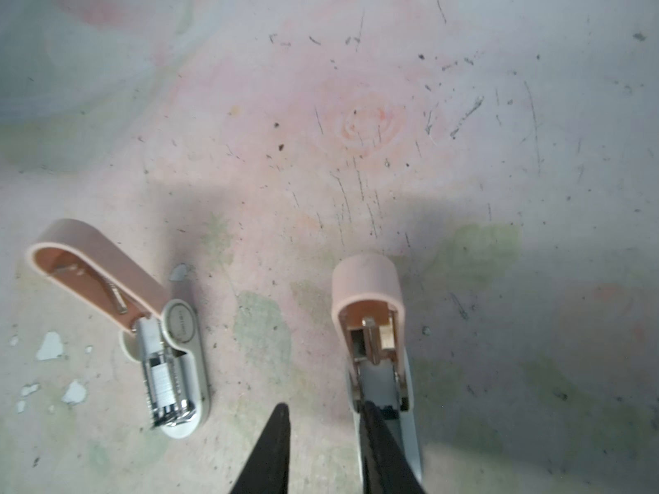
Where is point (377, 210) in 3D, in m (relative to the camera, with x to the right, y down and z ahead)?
(0.026, -0.018, 0.156)

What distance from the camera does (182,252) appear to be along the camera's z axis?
0.561 feet

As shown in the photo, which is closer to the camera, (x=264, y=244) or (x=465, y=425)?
(x=465, y=425)

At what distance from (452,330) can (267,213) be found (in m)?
0.12

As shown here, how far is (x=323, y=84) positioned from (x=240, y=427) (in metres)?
0.19

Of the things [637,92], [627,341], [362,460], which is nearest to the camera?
[362,460]

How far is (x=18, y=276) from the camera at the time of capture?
0.621 ft

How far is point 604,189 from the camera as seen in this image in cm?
13.9

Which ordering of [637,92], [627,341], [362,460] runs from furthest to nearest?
1. [637,92]
2. [627,341]
3. [362,460]

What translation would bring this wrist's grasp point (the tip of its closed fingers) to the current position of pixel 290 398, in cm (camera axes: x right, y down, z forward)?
(-1.7, 2.0, 5.0)

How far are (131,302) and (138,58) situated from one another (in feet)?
0.59

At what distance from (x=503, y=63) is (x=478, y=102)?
2.6 centimetres

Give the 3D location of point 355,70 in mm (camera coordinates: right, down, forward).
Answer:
(16, -102, 177)

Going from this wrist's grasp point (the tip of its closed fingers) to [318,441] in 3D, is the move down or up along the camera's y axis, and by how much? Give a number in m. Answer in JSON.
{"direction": "down", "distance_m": 0.037}

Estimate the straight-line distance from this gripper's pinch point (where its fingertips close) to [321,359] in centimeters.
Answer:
5.2

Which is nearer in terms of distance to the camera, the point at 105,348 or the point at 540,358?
the point at 540,358

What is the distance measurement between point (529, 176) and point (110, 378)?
25.9cm

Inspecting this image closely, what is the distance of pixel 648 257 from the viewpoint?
130mm

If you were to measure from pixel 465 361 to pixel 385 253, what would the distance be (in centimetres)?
6.1

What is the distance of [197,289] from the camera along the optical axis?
0.539ft

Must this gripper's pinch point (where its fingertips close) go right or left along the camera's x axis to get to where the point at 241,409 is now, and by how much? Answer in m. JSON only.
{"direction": "left", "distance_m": 0.044}

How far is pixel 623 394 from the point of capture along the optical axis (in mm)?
120

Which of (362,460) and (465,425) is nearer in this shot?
(362,460)

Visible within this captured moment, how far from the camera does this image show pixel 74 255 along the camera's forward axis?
11.7cm

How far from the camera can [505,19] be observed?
167 mm

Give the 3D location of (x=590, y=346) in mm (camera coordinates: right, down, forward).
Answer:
(116, 42, 126)

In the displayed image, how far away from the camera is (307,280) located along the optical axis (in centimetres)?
15.4
